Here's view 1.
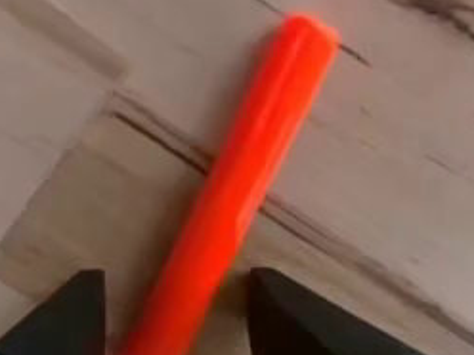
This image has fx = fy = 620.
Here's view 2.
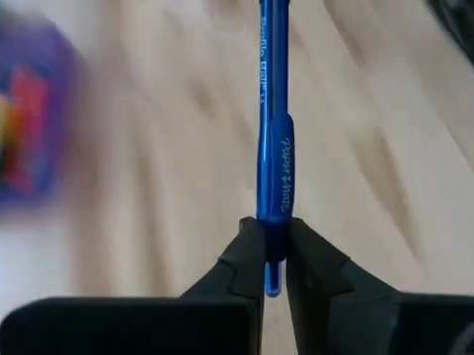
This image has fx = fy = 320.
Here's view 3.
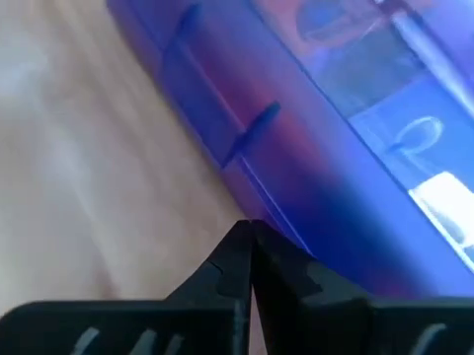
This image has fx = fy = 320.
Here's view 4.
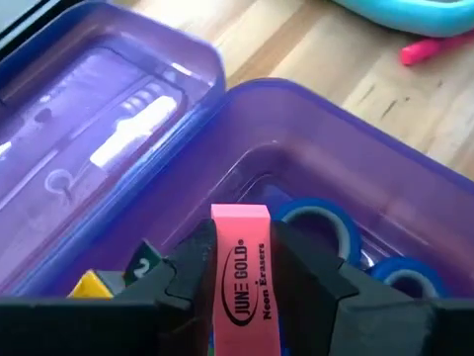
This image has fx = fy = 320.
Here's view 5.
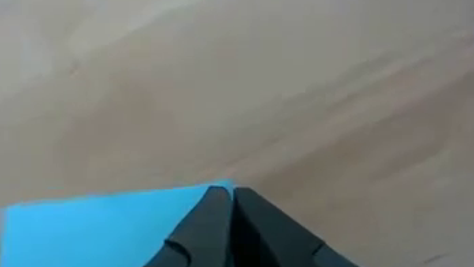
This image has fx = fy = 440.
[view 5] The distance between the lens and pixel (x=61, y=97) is 14.1 cm.
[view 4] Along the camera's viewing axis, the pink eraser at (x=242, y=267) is 9.3 cm out.
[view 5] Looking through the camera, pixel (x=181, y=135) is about 12.9 cm away.
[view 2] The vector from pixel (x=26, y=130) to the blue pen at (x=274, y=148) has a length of 35.6 cm.
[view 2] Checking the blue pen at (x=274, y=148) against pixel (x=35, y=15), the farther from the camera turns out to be pixel (x=35, y=15).
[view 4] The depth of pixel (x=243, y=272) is 9.3 cm.
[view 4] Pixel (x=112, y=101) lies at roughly 18.3 cm from the camera.
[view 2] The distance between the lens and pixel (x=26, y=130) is 35.6 cm.
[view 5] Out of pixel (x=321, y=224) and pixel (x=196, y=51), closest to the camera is pixel (x=321, y=224).
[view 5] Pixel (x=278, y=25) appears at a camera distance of 13.5 cm.
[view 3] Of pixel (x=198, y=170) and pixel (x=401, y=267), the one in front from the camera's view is pixel (x=401, y=267).
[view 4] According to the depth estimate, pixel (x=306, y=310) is 7.0 cm from the camera.
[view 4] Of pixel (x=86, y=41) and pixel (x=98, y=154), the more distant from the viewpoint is pixel (x=86, y=41).
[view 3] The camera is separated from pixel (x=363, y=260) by 9.3 cm.
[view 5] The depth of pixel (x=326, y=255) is 7.1 cm.
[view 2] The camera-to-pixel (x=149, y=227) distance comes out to 28.6 cm.
